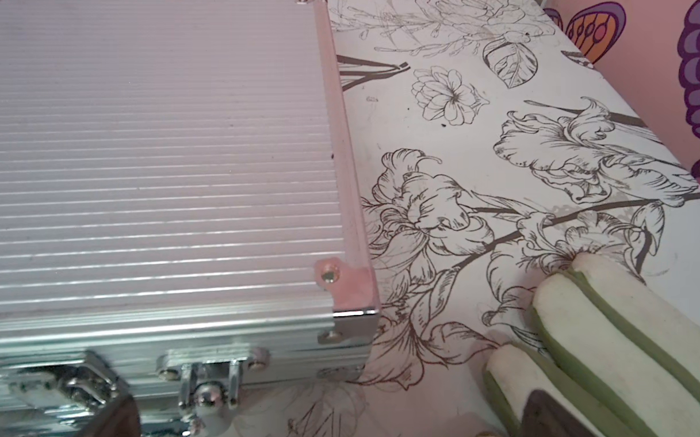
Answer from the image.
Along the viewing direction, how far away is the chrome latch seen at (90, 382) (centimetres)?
12.4

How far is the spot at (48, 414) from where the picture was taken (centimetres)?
13.6

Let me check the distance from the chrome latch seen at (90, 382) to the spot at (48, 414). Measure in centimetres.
3.1

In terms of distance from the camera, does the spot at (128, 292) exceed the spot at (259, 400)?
No

